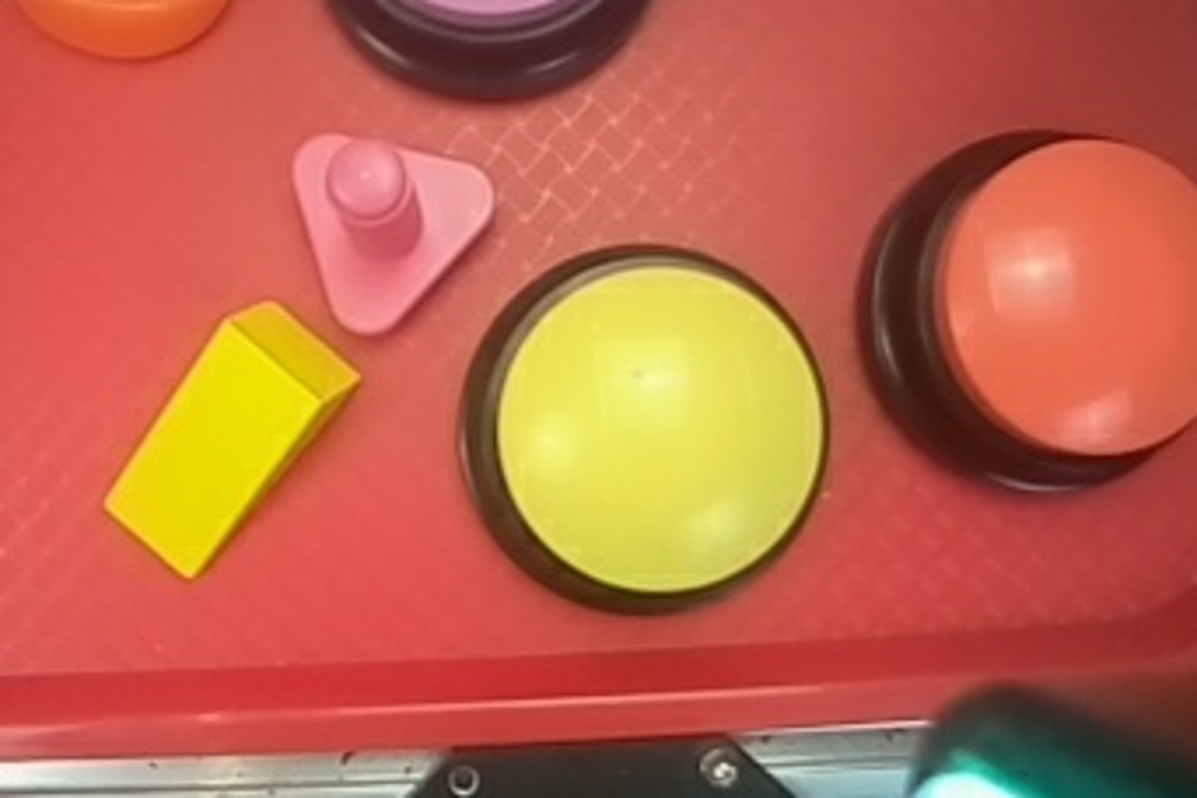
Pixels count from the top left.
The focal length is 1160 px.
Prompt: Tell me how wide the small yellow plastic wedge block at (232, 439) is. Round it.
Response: 3 cm

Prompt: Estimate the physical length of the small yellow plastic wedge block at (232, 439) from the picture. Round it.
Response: 6 cm

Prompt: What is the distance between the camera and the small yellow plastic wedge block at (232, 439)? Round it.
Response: 26 cm

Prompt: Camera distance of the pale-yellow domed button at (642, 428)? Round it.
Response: 24 cm

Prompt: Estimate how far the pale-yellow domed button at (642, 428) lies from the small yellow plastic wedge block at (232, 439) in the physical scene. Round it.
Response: 9 cm

